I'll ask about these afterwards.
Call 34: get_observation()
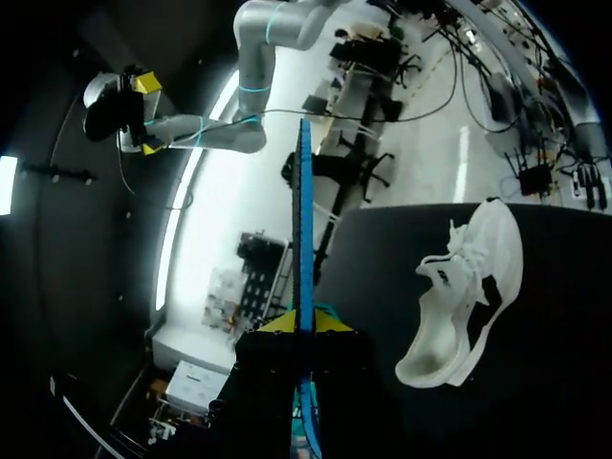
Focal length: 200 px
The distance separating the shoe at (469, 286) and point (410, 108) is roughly 2.6 m.
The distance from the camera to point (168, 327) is 2.9 m.
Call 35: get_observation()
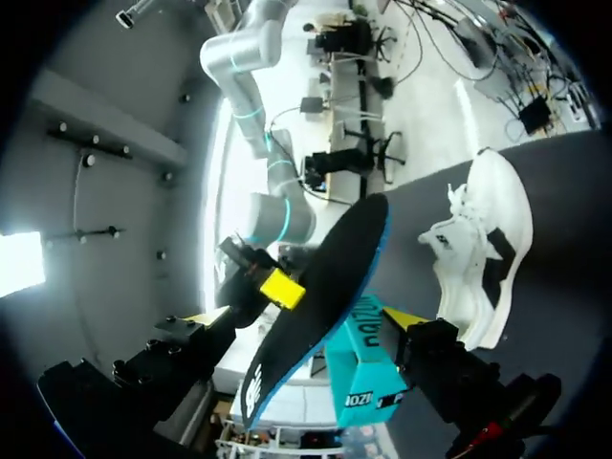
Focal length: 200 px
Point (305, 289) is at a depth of 0.2 m.
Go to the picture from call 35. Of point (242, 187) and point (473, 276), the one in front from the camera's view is point (473, 276).
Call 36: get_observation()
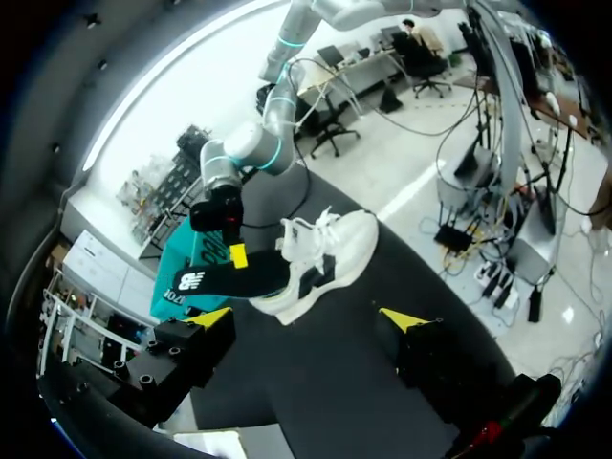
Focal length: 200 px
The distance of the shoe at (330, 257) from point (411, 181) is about 1.4 m.
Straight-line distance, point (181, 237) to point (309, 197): 0.6 m.
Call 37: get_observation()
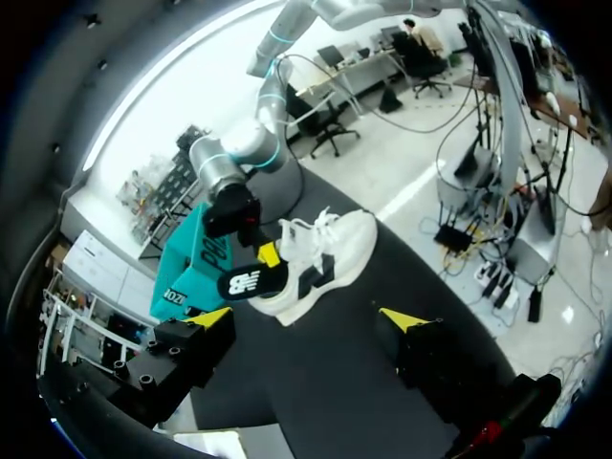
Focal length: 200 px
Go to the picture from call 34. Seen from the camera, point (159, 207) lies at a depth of 2.5 m.
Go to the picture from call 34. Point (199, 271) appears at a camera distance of 3.1 m.
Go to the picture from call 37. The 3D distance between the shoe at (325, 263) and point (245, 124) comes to 0.4 m.
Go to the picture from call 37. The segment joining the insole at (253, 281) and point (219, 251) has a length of 0.3 m.
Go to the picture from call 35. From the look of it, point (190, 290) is 3.0 m from the camera.
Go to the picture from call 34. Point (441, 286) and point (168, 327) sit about 4.3 m from each other.
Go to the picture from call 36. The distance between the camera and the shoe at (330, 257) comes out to 0.4 m.
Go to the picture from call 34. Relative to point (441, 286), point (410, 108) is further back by 1.8 m.
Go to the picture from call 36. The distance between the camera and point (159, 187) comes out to 2.3 m.
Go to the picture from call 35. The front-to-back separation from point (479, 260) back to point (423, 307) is 0.2 m.
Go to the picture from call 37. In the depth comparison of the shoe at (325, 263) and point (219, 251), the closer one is the shoe at (325, 263).
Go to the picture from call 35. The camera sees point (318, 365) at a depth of 3.3 m.
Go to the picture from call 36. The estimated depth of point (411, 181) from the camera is 1.4 m.
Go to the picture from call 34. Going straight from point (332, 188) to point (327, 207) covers 0.3 m.
